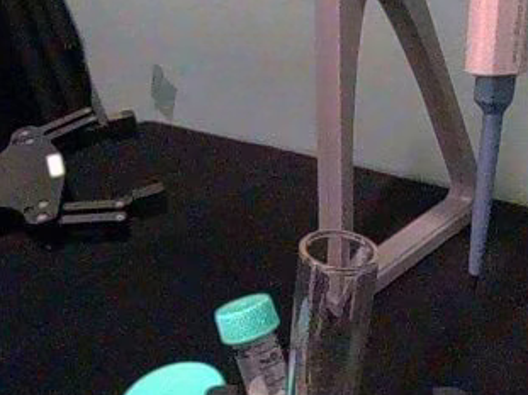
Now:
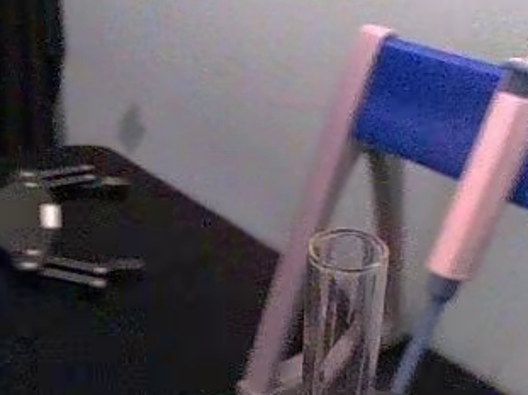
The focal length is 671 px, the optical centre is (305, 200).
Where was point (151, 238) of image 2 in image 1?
[203, 185]
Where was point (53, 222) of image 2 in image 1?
[61, 170]
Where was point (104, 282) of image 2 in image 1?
[125, 214]
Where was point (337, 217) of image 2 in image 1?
[383, 100]
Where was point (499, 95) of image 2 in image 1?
out of view
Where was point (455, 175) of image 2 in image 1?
out of view
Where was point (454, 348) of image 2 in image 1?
out of view
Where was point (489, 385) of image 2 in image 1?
out of view
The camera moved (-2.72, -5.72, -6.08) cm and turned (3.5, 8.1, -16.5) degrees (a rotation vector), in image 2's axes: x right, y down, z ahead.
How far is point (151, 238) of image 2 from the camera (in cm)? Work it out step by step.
In image 1: (203, 185)
Lens distortion: small
With the camera's turn undone = (203, 185) rotated by (-3.5, -8.1, 16.5) degrees = (107, 183)
Disparity in y = 183 - 238 = -55 px
Pixels from centre = 183 - 200 = -17 px
Depth = (focal length * move down - pixels from centre * move ahead) / disparity = (671 * (-5.72) - (-17) * (-6.08)) / (-55) = (-3838.12 - 103.36) / (-55) = -3941.48 / (-55) = 71.7 cm
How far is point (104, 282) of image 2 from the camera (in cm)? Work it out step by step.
In image 1: (125, 214)
Lens distortion: small
With the camera's turn undone = (125, 214) rotated by (-3.5, -8.1, 16.5) degrees = (17, 188)
Disparity in y = 188 - 282 = -94 px
Pixels from centre = 188 - 200 = -12 px
Depth = (focal length * move down - pixels from centre * move ahead) / disparity = (671 * (-5.72) - (-12) * (-6.08)) / (-94) = (-3838.12 - 72.96) / (-94) = -3911.08 / (-94) = 41.6 cm
